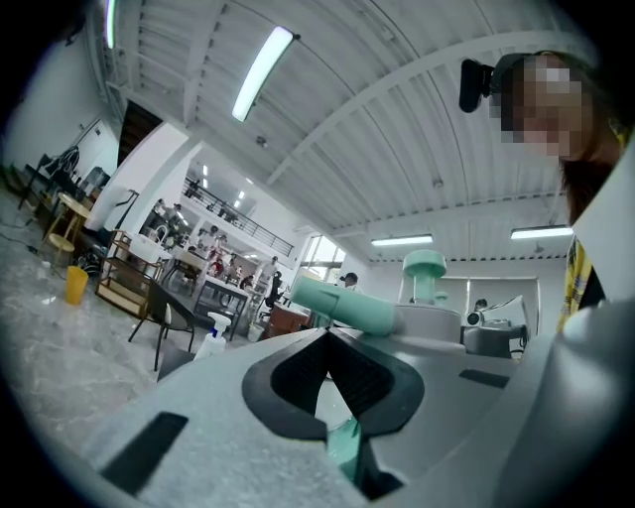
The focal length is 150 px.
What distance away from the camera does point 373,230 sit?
9.647 feet

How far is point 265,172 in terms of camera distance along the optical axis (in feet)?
8.428

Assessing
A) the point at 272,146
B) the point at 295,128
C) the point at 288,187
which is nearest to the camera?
the point at 295,128

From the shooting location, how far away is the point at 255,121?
1.635 meters

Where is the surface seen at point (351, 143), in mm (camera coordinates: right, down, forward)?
(372, -1390, 1631)

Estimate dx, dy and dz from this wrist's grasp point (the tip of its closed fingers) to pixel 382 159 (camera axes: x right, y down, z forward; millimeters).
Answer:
(772, -1274, 1574)

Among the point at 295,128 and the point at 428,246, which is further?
the point at 428,246

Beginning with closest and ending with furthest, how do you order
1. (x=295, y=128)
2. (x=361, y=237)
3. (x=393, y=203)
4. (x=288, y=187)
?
(x=295, y=128), (x=393, y=203), (x=288, y=187), (x=361, y=237)

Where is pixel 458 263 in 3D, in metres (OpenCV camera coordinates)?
(3.391, 0.254, 2.965)

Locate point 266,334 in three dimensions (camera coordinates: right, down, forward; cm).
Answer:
(-101.7, 149.2, 244.8)

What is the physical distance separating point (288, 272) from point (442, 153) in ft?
17.707

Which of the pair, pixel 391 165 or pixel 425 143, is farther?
pixel 391 165

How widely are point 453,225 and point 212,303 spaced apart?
4.397 meters

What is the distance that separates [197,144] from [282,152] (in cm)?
156.6

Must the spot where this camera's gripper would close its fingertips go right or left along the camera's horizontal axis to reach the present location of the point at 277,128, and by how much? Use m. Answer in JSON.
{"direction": "left", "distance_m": 0.632}

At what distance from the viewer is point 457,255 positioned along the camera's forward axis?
279.6 centimetres

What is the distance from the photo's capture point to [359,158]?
5.911 feet

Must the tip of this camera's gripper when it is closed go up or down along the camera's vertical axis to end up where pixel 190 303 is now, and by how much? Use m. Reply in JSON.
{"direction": "down", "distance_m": 0.742}

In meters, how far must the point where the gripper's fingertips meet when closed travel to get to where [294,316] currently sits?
2.717

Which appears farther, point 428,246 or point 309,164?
point 428,246

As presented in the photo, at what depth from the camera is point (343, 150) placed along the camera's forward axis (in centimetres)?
176.3

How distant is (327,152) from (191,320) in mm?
2488

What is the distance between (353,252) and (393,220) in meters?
1.785

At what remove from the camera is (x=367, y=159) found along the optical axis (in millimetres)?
1772

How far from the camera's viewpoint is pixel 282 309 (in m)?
2.462

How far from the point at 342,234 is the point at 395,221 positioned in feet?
4.098

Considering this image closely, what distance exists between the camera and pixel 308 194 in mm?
2913
